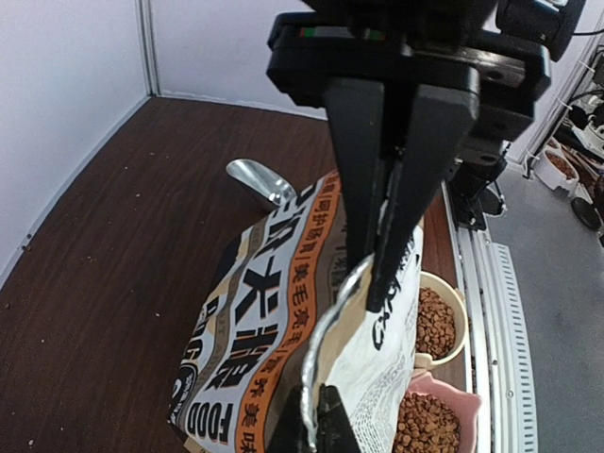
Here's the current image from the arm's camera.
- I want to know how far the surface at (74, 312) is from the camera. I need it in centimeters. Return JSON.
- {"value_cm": 34.3}
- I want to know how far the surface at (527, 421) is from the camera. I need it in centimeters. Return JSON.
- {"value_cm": 32.5}
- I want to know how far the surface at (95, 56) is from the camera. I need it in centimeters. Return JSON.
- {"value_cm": 47.2}
